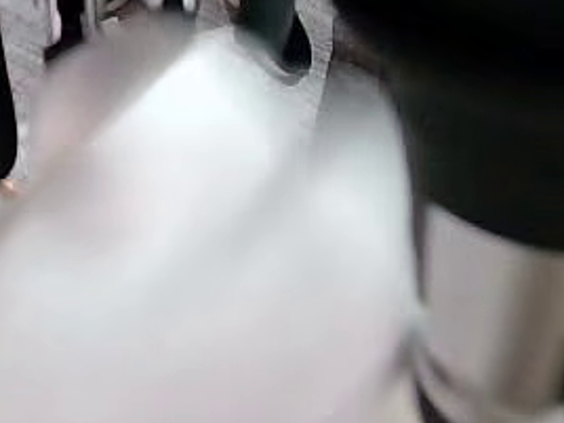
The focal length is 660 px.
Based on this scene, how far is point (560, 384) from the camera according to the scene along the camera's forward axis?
10.2 centimetres

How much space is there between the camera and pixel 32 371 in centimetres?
19.0

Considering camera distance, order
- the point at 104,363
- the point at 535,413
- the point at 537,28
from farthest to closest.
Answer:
the point at 104,363 > the point at 535,413 > the point at 537,28

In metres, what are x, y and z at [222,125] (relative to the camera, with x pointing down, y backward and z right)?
(-0.021, -0.160, -0.015)

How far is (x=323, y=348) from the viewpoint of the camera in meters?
0.18

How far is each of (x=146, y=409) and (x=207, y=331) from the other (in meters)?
0.03

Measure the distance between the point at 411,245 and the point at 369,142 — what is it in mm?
59

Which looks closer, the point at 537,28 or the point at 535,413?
the point at 537,28

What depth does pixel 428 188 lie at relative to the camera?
0.08m

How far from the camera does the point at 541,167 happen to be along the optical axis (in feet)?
0.23

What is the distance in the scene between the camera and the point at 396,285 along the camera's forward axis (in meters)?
0.18

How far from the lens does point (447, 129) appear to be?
2.72 inches

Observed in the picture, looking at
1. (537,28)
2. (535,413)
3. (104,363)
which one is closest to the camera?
(537,28)

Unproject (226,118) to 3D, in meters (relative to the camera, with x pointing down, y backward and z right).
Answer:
(-0.023, -0.161, -0.014)

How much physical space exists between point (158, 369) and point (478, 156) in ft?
0.44

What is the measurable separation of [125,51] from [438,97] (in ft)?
0.39

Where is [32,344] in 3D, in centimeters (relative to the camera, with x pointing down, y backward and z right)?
(4.1, -19.0, -7.6)

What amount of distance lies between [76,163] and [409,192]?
92 millimetres

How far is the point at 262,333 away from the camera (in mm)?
181

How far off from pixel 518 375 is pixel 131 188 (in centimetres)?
8.8

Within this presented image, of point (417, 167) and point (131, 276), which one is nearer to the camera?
point (417, 167)

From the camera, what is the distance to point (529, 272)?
0.276 feet
